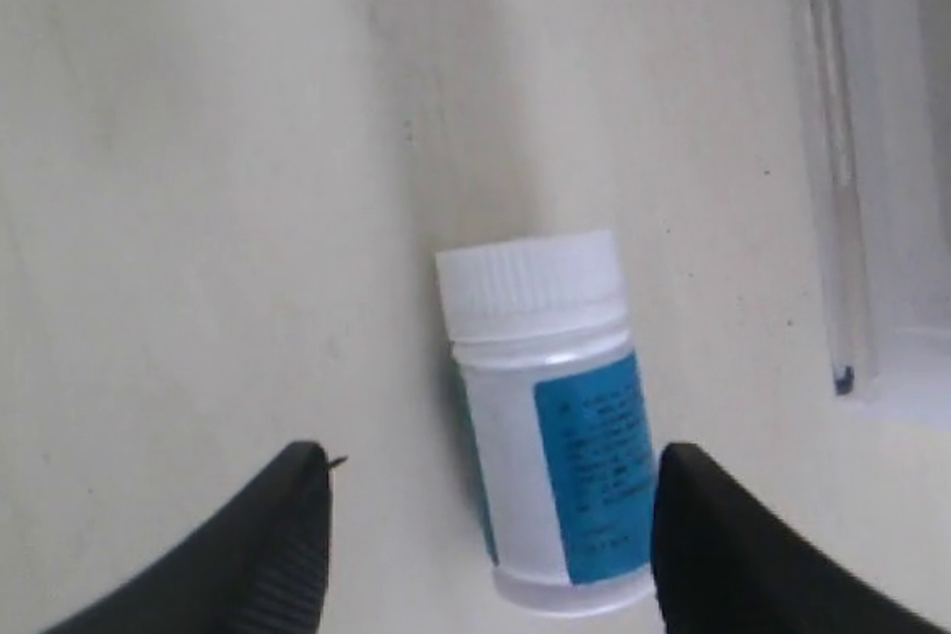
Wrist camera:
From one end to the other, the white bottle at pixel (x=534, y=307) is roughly 0.07 metres.
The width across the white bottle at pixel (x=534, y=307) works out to 0.03 metres.
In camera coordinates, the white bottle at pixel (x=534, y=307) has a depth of 0.15 metres.
